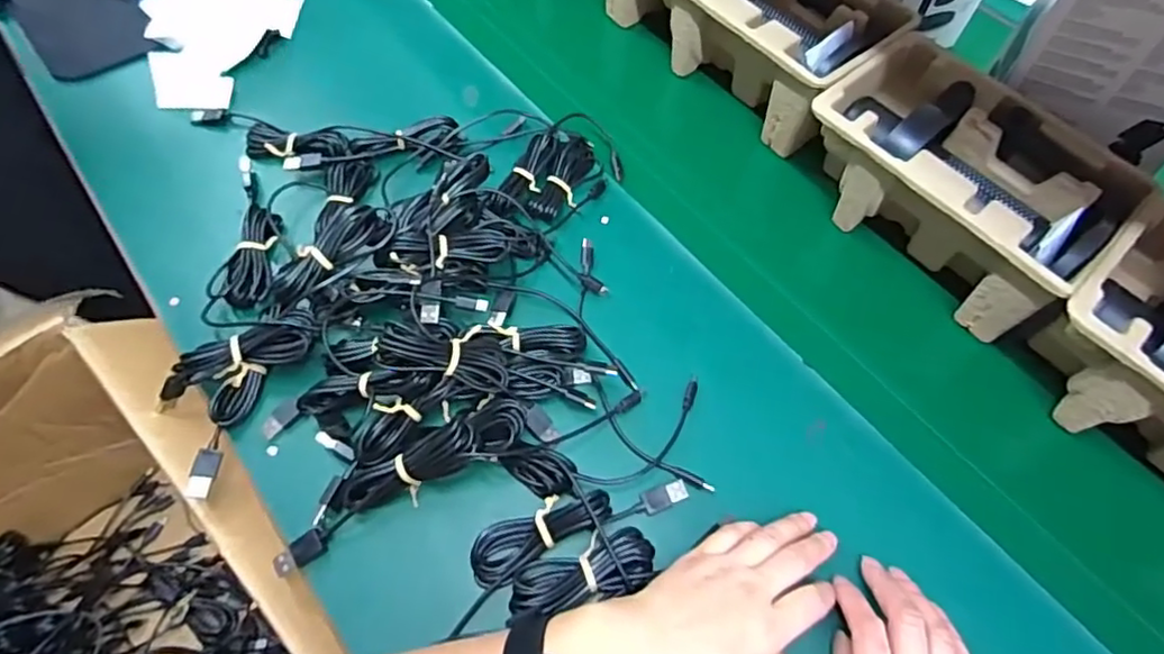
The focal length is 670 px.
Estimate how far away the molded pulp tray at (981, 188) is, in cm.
54.3
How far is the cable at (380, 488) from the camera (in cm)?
41.8
